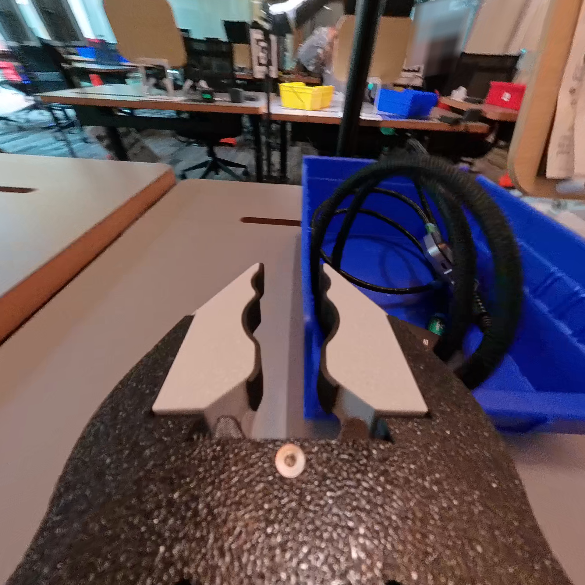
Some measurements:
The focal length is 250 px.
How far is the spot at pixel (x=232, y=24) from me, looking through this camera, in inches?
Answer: 100.3 inches.
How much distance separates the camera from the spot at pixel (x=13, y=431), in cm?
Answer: 16.5 centimetres.
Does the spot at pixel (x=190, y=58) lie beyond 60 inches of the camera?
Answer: Yep.
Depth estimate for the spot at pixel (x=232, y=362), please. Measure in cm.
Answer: 7.6 centimetres.
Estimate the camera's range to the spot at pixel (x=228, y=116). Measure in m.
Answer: 1.395 metres.
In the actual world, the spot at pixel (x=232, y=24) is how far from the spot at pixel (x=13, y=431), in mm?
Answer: 3759 millimetres.
